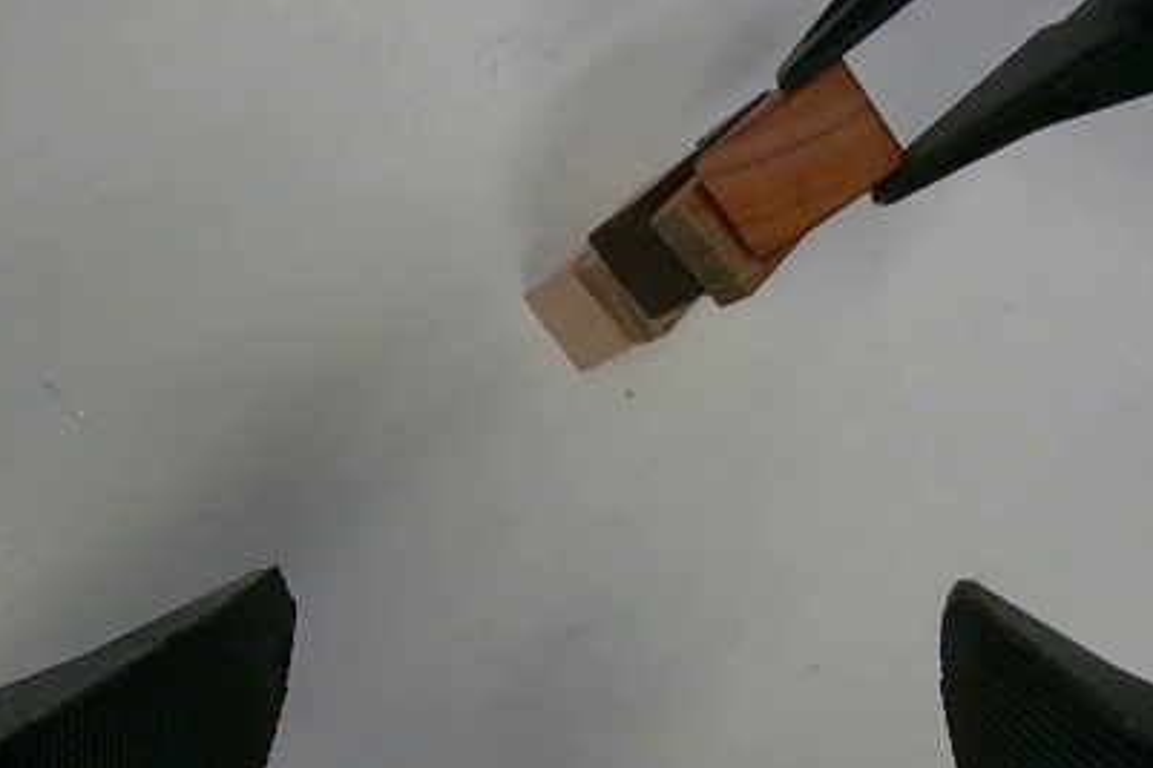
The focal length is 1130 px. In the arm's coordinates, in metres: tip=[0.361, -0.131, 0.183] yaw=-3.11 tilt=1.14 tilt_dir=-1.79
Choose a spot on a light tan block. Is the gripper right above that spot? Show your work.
Light tan block: pixel (585, 306)
Spot straight below the gripper: (319, 640)
Error right in the picture: about 0.064 m
Error up in the picture: about 0.098 m
Picture right, in the arm's axes = (cos(yaw), sin(yaw)) = (cos(-3.11), sin(-3.11)) = (-1.000, -0.032)
Picture up, in the arm's axes = (-sin(yaw), cos(yaw)) = (0.032, -1.000)
Move = error right * picture right + error up * picture up = 0.064 * (-1.000, -0.032) + 0.098 * (0.032, -1.000) = (-0.061, -0.100) m
Target = tip + move = (0.361, -0.131) + (-0.061, -0.100) = (0.300, -0.231) m
Distance to move = sqrt((-0.061)^2 + (-0.100)^2) = 0.117 m
Lined up (within 0.02 m)? 0.117 >= 0.02, so no
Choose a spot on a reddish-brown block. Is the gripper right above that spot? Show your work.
Reddish-brown block: pixel (797, 162)
Spot straight below the gripper: (319, 640)
Error right in the picture: about 0.079 m
Error up in the picture: about 0.110 m
Picture right, in the arm's axes = (cos(yaw), sin(yaw)) = (cos(-3.11), sin(-3.11)) = (-1.000, -0.032)
Picture up, in the arm's axes = (-sin(yaw), cos(yaw)) = (0.032, -1.000)
Move = error right * picture right + error up * picture up = 0.079 * (-1.000, -0.032) + 0.110 * (0.032, -1.000) = (-0.075, -0.113) m
Target = tip + move = (0.361, -0.131) + (-0.075, -0.113) = (0.286, -0.244) m
Distance to move = sqrt((-0.075)^2 + (-0.113)^2) = 0.136 m
Lined up (within 0.02 m)? 0.136 >= 0.02, so no
